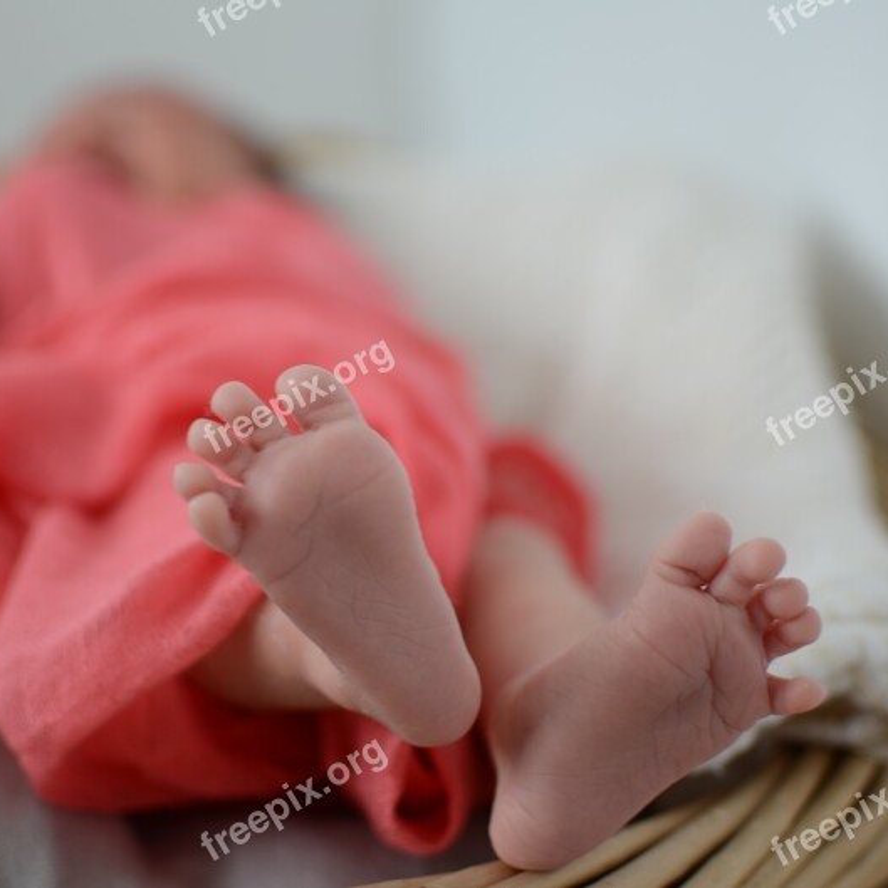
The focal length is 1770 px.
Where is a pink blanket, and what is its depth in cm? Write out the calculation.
Position in the image: (101, 514)
Edge pixels: (10, 182), (398, 846)
Apparent span = sqrt((398 - 10)^2 + (846 - 182)^2) = 769 px
Real span ≈ 22.0 cm
Distance from the camera = focal length * real span / apparent span = 1770 * 22.0 / 769 = 50.6 cm
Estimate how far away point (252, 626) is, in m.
0.43
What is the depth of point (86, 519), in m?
0.50
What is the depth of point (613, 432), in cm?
60.6
